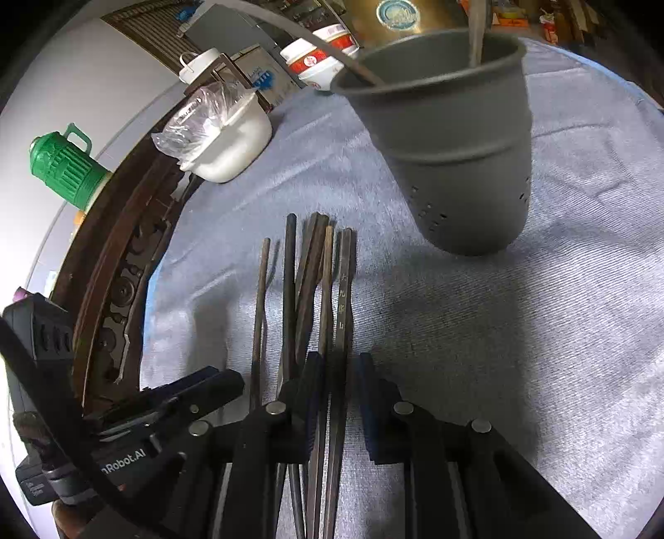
camera depth of the dark perforated utensil holder at (452, 157) ... 0.072 metres
closer to viewer the chopsticks at (327, 290) vs the spot at (166, 415) ... The spot at (166, 415)
the spot at (134, 419) z distance from camera ... 0.082 metres
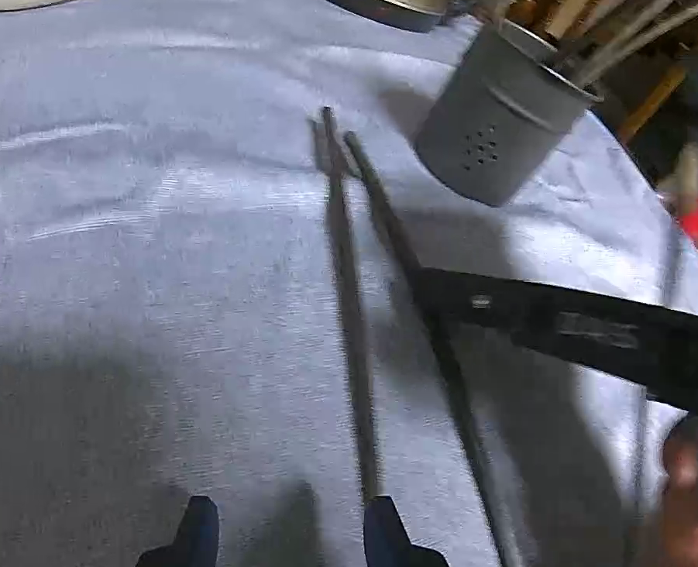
camera depth of the grey utensil holder at (504, 128) ... 0.249 metres
closer to viewer the spot at (338, 244) vs the spot at (258, 345) ... The spot at (258, 345)
the spot at (626, 429) z distance from camera ... 0.233 metres
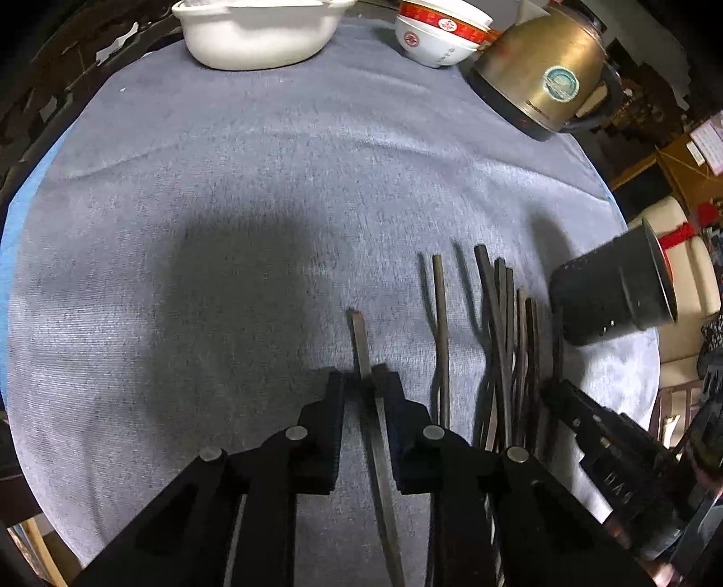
camera depth of the round table at (225, 180) ... 0.137 metres
closer to viewer the spot at (495, 219) vs the spot at (191, 238) ... The spot at (191, 238)
the spot at (428, 343) z distance from camera ... 0.146 metres
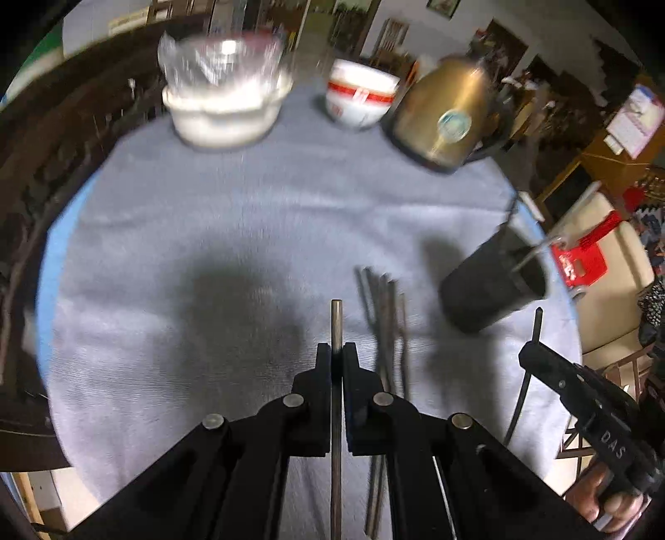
camera depth of the thin dark chopstick at (337, 328) ... 0.131 metres
closer to viewer the spot at (286, 341) vs the spot at (451, 355) ... The spot at (286, 341)
the grey cloth-covered round table at (187, 249) z distance from camera ... 0.217 metres
